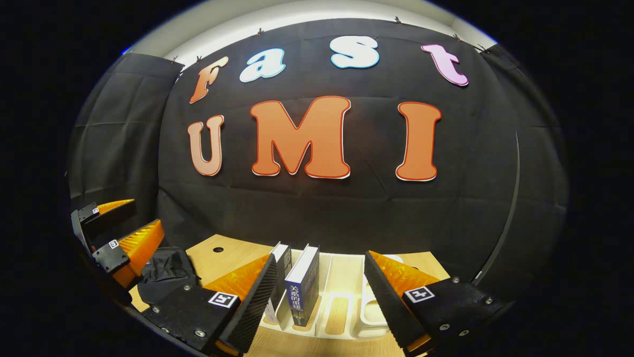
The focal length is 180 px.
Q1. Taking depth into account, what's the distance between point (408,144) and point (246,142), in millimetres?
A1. 593 mm

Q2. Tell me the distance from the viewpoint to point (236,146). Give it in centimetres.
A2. 64.1 cm

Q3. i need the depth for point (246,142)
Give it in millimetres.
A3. 627 mm

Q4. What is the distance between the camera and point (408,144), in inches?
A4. 19.9 in

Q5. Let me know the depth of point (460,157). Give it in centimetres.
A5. 47.0 cm

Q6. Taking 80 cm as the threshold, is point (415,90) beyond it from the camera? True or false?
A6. False

